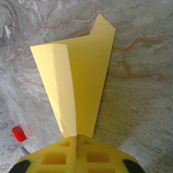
Operator: How much approach distance remains between the fingertips and the small red block located at column 19, row 133? (Unit: cm) No need to be exact.
Robot: Approximately 28 cm
Operator: Tell me which way, left or right, the TCP should go for the small red block located at column 19, row 133.
Robot: Left
